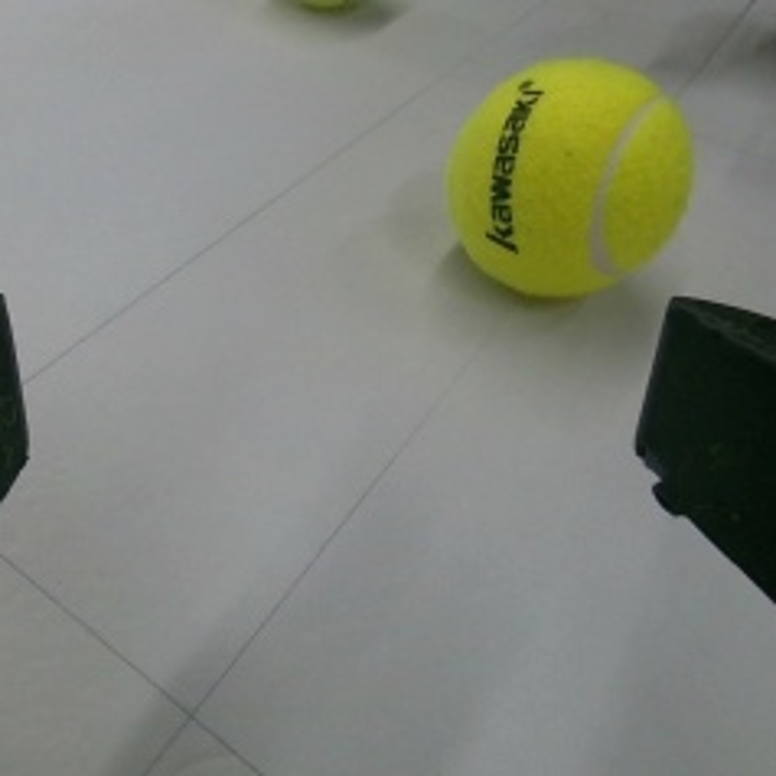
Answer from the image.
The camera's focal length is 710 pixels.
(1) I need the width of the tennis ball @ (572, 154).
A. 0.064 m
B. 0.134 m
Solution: A.
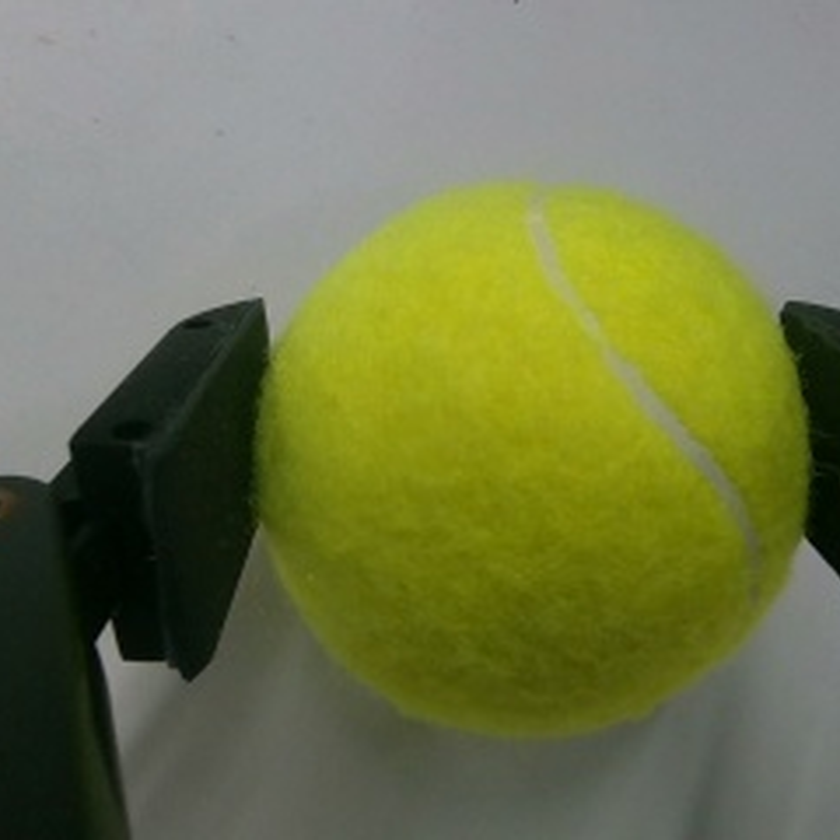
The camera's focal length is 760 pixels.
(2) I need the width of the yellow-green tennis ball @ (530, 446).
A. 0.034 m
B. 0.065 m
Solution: B.
